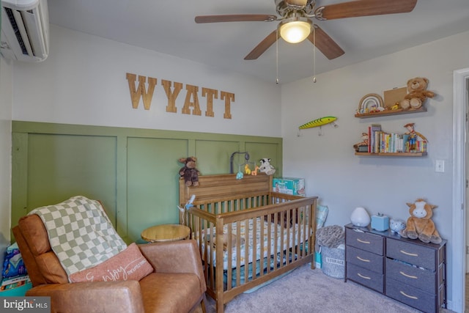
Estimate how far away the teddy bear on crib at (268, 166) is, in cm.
324.6
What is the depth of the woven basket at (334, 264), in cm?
266.8
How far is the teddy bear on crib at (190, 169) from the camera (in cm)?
263.1
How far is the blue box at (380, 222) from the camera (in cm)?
246.1
